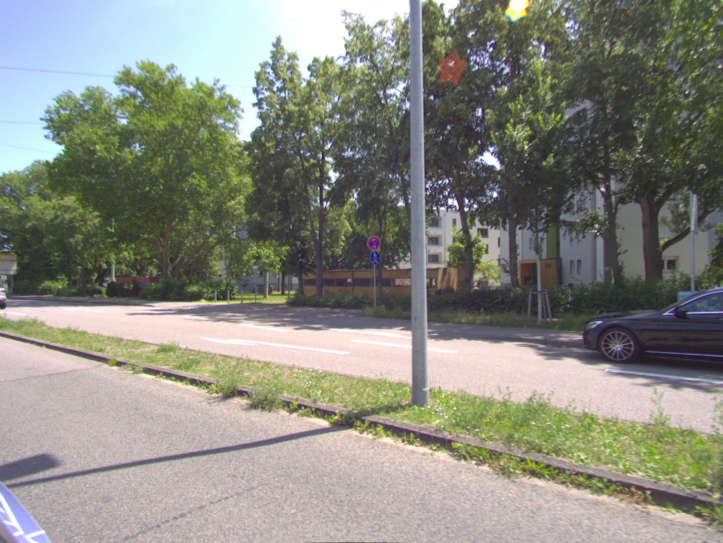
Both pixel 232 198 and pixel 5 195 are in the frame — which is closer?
pixel 232 198

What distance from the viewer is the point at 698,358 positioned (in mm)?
7864

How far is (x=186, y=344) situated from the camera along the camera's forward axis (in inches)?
432

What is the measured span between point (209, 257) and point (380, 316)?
37802 mm

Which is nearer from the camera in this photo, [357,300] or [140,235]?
[357,300]

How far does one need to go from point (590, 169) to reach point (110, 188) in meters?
33.9

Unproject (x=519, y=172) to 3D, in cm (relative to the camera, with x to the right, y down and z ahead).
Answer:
(488, -296, 1392)

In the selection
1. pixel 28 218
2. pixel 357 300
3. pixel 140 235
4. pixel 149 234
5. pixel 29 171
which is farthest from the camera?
pixel 29 171

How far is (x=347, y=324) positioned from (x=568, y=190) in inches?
352

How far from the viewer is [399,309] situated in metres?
22.6

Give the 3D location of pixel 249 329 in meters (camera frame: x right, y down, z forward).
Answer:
(-3.78, 1.91, 15.13)

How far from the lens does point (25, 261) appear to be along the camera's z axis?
6080cm

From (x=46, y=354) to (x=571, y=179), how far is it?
15176 mm

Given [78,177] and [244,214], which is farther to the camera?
[78,177]

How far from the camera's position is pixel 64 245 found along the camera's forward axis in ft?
172

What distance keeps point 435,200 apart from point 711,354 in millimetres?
18343

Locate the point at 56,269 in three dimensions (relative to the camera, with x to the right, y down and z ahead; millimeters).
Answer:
(-35386, -228, 51974)

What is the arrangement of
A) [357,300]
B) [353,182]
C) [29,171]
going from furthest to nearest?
1. [29,171]
2. [357,300]
3. [353,182]

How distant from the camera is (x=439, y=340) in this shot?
40.4 feet

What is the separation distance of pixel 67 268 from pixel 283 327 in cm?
4847

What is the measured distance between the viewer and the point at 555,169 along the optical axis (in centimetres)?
1343

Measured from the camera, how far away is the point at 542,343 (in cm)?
1170

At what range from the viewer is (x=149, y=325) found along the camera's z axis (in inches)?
660
